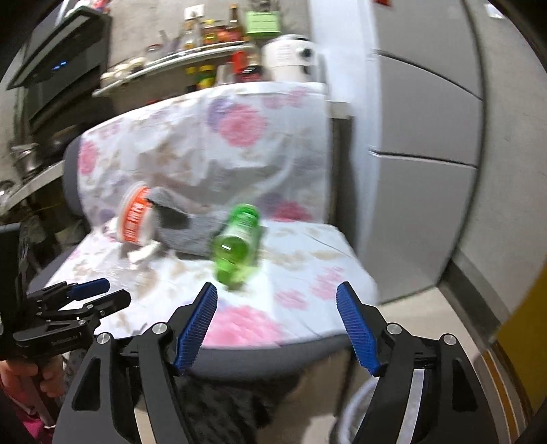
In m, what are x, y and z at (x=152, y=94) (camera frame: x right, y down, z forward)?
(-0.589, -0.665, 0.720)

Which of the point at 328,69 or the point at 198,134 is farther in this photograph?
the point at 328,69

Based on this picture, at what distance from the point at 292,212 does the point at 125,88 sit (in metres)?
1.019

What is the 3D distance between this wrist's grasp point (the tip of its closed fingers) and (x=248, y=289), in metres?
0.191

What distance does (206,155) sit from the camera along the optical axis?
0.460 meters

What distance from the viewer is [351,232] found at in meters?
0.671

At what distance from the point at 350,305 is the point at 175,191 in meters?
0.510

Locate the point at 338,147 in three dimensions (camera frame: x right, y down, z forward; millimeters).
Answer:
(198, -267, 599)

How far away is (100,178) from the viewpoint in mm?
435

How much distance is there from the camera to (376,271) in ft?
2.150

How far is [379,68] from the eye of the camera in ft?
1.087

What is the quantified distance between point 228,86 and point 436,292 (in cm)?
116.3

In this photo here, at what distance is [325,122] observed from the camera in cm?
43.4

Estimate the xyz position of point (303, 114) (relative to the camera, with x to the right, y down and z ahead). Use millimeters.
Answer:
(67, -275, 434)

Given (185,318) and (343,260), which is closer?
(185,318)

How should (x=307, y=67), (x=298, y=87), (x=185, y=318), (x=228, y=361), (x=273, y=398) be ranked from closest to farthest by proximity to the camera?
(x=185, y=318)
(x=228, y=361)
(x=273, y=398)
(x=298, y=87)
(x=307, y=67)

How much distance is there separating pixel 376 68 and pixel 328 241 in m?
0.429

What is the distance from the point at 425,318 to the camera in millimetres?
664

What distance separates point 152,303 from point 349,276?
30.9cm

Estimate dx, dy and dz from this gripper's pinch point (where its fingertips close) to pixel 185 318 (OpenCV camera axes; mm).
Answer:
(-40, 1, -49)

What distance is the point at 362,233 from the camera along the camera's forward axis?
1.965 feet

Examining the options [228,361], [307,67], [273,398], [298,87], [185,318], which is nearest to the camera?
[185,318]

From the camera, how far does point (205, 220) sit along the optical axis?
1.384 feet

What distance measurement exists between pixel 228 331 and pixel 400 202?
54.5cm

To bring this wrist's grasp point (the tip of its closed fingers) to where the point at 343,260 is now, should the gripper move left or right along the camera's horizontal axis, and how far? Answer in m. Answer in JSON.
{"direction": "right", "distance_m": 0.115}

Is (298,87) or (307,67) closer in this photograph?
(298,87)

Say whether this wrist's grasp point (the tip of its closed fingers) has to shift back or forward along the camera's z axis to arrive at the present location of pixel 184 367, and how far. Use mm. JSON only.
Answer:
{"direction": "back", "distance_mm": 67}
